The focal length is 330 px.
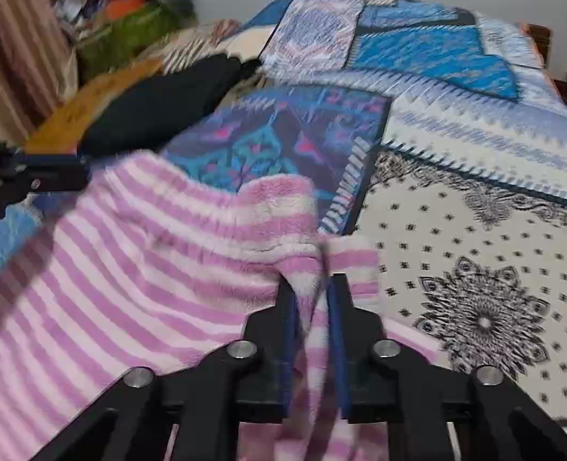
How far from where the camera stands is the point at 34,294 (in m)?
0.157

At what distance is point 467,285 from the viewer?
8.43 inches

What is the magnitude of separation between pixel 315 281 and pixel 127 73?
1011 mm

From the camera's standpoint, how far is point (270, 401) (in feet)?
0.211

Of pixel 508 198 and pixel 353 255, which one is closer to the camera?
pixel 353 255

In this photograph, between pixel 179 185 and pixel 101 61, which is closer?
pixel 179 185

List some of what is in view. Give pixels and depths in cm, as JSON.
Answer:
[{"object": "waistband", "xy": [231, 218], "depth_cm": 15.0}]

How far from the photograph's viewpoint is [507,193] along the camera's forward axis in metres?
0.257

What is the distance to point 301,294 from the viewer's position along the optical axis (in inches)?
4.25

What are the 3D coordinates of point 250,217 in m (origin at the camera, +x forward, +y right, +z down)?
(0.141, -0.014, -0.005)

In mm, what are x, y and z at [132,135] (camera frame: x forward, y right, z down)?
(403, -204, -122)

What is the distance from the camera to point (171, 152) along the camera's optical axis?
315 millimetres

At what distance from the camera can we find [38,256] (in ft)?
0.560

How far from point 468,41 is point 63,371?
1.914 ft

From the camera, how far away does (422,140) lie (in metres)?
0.293

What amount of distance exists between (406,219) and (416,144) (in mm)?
86

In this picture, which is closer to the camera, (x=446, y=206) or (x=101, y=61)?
(x=446, y=206)

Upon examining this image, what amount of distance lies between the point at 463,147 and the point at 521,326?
7.06 inches
